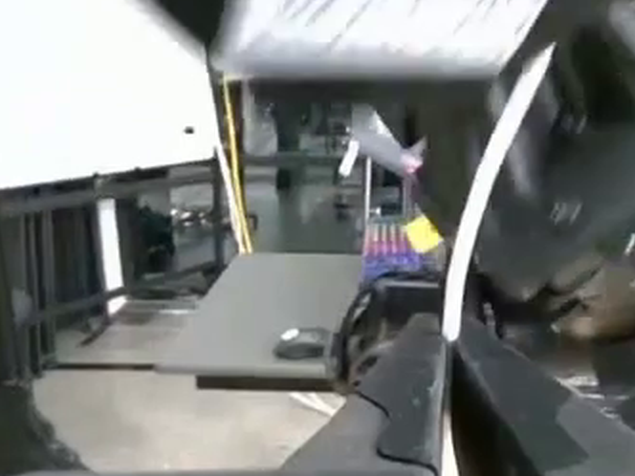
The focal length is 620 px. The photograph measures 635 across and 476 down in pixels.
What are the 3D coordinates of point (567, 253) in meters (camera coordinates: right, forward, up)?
(0.048, 0.115, -0.003)

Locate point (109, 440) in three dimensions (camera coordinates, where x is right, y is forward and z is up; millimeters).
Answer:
(-774, 2438, -768)

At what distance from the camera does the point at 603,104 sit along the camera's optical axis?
111mm

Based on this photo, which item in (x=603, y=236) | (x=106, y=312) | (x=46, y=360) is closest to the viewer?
(x=603, y=236)

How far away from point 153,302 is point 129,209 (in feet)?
1.91

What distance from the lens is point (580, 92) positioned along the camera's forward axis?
0.367 ft

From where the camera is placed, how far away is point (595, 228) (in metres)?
0.11

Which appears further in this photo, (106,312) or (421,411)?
(106,312)

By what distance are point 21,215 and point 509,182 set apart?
9.551 ft

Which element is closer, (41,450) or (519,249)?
(519,249)

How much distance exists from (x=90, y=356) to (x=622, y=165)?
3.31m

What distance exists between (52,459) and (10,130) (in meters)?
2.23

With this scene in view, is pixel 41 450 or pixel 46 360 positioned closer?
pixel 41 450

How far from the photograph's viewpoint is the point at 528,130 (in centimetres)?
11.6

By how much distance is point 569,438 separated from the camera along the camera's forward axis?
60 millimetres

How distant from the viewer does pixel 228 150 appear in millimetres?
3273

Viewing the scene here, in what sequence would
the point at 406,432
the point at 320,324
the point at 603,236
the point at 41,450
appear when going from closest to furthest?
the point at 406,432 < the point at 603,236 < the point at 41,450 < the point at 320,324

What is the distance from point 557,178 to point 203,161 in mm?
3294

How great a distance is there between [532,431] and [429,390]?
0.01m

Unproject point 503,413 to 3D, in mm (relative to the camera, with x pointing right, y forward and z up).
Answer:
(21, 67, -20)

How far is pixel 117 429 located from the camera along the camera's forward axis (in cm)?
252.4

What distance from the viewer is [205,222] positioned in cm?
365.3

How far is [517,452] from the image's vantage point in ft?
0.20
